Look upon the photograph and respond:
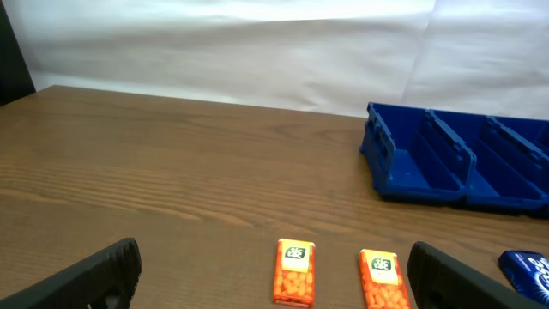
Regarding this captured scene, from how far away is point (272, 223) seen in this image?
1.071 ft

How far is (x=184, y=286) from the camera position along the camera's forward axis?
0.25 m

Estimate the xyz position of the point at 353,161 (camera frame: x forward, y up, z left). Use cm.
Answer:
(45.3, -1.1, -13.9)

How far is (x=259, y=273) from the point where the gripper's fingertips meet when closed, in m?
0.19

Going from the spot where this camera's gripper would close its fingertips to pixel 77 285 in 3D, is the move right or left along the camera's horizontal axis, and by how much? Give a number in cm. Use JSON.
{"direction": "left", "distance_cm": 5.0}

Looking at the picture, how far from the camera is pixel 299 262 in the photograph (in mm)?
270

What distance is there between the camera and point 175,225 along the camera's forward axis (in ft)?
1.03

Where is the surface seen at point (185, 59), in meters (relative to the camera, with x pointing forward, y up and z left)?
(0.571, 0.197, 0.170)

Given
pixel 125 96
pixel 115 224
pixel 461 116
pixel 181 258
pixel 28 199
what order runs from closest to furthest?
1. pixel 181 258
2. pixel 115 224
3. pixel 28 199
4. pixel 461 116
5. pixel 125 96

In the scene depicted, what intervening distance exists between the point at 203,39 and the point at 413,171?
45.0cm

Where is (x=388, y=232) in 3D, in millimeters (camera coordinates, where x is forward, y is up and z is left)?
(328, -91, -142)

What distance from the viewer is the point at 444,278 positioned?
0.238ft

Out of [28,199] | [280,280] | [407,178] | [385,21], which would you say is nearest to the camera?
[280,280]

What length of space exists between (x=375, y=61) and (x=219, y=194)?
389 mm

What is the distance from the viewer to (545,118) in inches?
21.69

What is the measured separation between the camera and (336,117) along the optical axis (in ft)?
1.96

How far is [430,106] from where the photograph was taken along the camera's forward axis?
0.56m

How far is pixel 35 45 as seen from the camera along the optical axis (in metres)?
0.59

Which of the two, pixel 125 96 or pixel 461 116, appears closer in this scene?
pixel 461 116

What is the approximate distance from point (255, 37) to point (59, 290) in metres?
0.53

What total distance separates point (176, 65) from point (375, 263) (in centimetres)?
52.0

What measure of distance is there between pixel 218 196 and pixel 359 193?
7.61 inches

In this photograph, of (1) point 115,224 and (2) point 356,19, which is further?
(2) point 356,19

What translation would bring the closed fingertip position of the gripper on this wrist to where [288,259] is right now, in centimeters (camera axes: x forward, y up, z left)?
(17.6, -6.7, -2.0)

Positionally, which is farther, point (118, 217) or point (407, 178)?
point (407, 178)

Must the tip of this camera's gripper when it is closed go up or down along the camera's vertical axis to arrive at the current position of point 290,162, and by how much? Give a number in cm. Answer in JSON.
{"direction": "up", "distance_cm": 2.4}

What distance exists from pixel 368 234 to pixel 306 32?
0.38 meters
